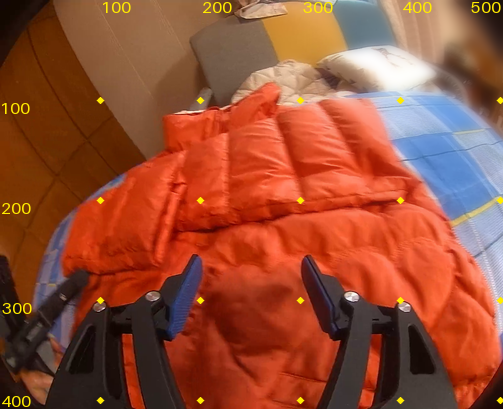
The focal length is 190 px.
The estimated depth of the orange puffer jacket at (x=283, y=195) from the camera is 17.5 centimetres.
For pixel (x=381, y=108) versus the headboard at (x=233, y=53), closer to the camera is pixel (x=381, y=108).
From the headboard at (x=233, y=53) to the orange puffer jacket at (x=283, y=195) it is 96.8 centimetres.
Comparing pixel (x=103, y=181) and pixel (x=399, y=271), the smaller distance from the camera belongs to pixel (x=399, y=271).
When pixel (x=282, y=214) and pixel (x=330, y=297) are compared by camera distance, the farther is pixel (x=282, y=214).
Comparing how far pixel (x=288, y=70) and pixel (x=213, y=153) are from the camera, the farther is pixel (x=288, y=70).
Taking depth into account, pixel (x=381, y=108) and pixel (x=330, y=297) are 39.8 centimetres apart.
